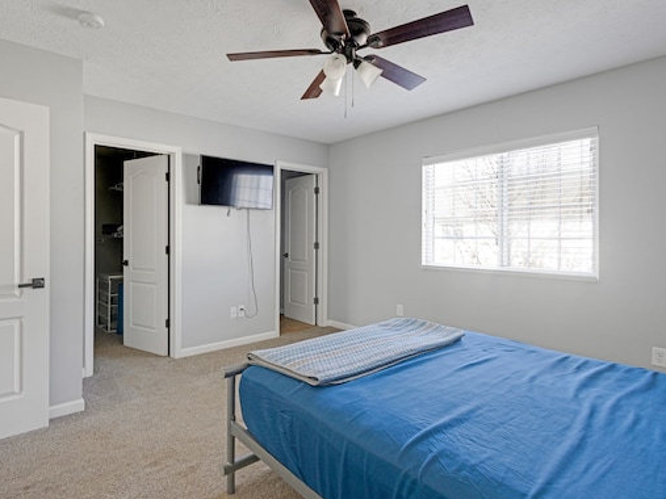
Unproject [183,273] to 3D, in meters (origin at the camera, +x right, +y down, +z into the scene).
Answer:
(-1.60, 0.26, 3.92)

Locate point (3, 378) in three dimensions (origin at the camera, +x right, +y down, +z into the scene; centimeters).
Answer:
(-206, 81, 224)

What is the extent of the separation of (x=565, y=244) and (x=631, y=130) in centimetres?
96

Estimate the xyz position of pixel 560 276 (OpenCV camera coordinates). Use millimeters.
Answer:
(1869, 218, 3338)

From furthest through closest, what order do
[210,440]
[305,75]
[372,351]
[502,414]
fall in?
1. [305,75]
2. [210,440]
3. [372,351]
4. [502,414]

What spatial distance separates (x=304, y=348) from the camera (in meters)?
2.06

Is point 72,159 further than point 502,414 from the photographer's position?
Yes

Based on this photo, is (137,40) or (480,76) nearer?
(137,40)

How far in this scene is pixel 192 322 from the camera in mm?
4016

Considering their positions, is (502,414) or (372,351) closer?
(502,414)

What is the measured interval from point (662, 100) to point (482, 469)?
119 inches

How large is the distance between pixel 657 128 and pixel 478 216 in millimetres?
1462

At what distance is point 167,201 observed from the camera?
3.89 m

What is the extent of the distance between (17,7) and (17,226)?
4.20ft

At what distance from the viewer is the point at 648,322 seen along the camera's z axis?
9.70 feet

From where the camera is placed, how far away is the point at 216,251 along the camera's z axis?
4206mm

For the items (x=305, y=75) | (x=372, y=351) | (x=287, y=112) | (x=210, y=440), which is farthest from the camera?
(x=287, y=112)

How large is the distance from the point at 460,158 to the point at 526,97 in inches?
29.8

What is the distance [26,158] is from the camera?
7.51 ft

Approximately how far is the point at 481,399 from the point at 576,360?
0.86 meters

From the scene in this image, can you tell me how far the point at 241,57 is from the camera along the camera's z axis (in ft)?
6.36

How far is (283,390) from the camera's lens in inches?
66.2

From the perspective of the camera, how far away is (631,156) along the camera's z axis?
2985 mm
